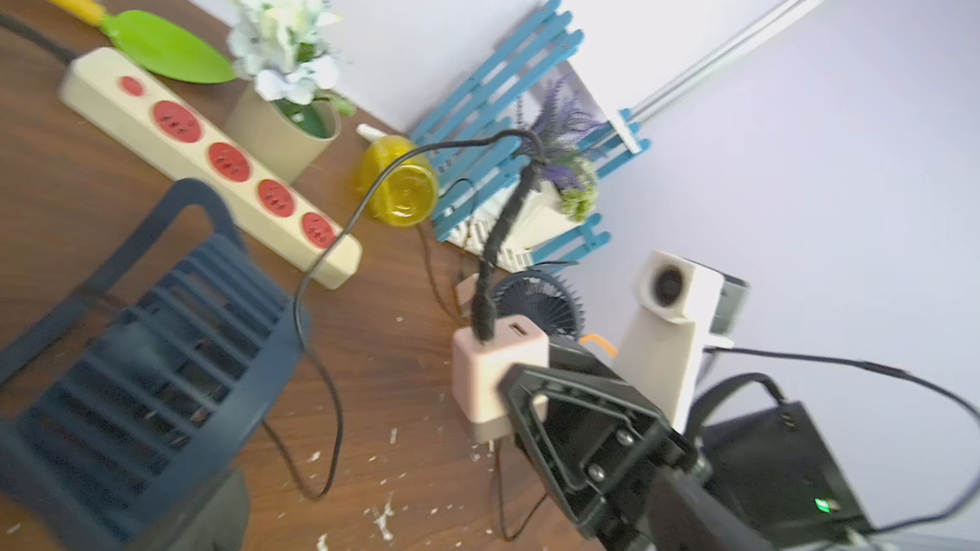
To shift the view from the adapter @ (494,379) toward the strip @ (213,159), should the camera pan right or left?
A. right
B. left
B.
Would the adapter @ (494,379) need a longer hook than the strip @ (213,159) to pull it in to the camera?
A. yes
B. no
B.
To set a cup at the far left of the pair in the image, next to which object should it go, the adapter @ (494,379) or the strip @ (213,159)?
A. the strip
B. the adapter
A.
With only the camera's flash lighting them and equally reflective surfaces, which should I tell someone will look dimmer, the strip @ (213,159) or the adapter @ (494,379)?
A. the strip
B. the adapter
A.
